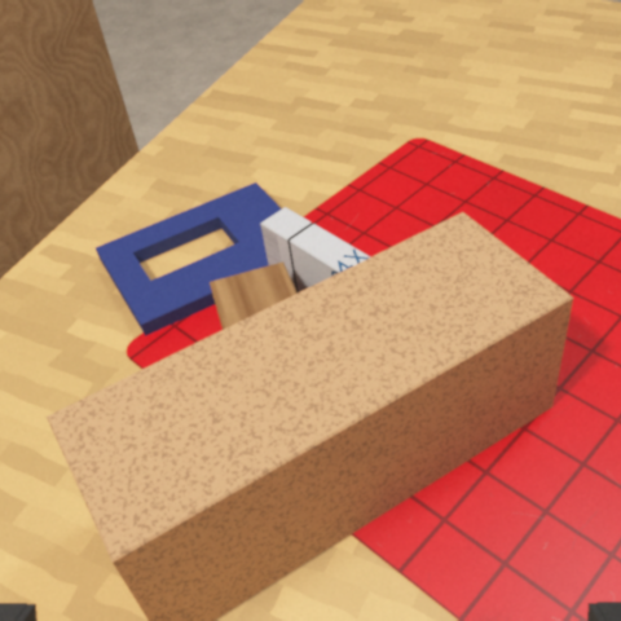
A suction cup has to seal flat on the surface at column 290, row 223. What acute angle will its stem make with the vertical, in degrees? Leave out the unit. 0
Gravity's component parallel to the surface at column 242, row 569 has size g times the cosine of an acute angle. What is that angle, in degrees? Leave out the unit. 0
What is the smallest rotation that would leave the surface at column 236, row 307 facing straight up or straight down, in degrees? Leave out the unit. 0
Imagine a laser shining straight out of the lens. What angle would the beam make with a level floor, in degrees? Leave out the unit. 45
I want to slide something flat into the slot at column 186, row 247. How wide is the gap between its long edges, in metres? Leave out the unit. 0.029
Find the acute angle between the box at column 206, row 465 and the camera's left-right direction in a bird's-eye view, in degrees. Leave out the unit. 31
